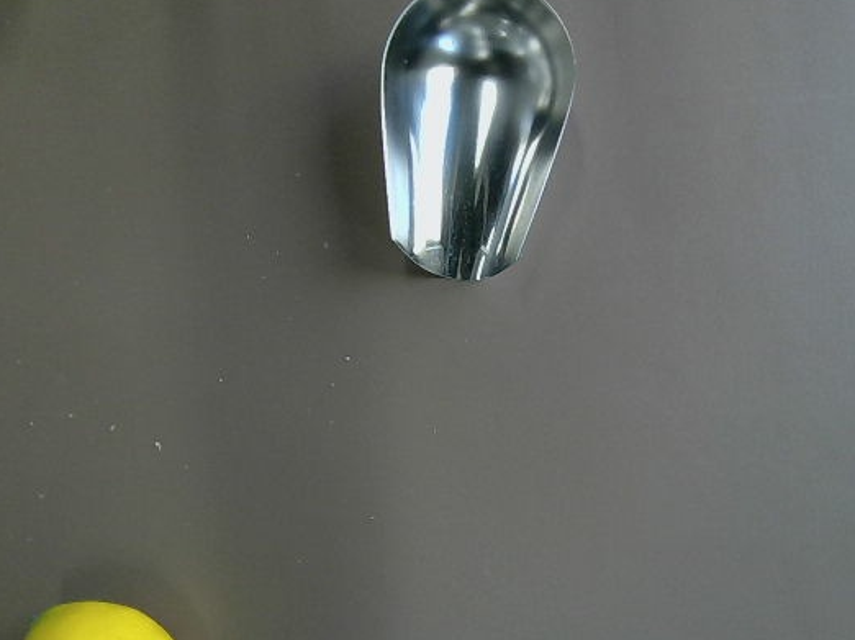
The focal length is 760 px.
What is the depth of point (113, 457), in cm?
41.0
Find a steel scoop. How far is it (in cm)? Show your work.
Pixel: (479, 64)
Edges: (382, 121), (564, 121)
Apparent size = 564 - 382 = 182 px
Real size ≈ 9.2 cm
Depth = focal length · real size / apparent size = 760 · 9.2 / 182 = 38.4 cm
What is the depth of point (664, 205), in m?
0.41
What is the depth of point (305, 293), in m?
0.41
